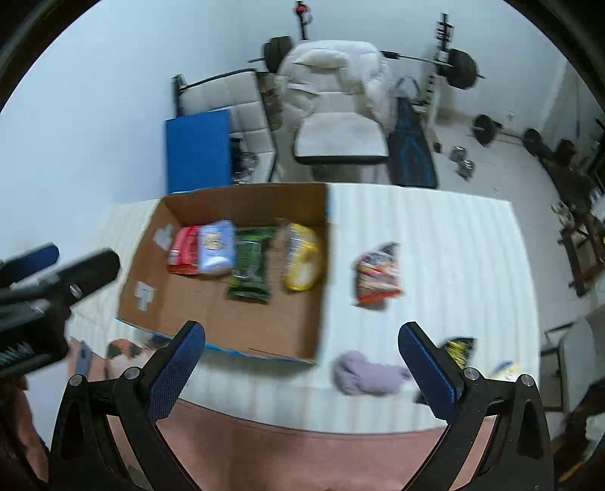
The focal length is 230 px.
Please tell me whether pixel [171, 155] or pixel [196, 367] is farther from the camera. pixel [171, 155]
Compute the depth of pixel [447, 209] in camera coordinates. (in centimetres) A rough figure will do. 41
Work out how far pixel [433, 102] is from the camera's viewpoint. (in centimetres) A rough figure will do. 130
Camera distance of pixel [107, 166], in centimetres? A rough figure will do. 53
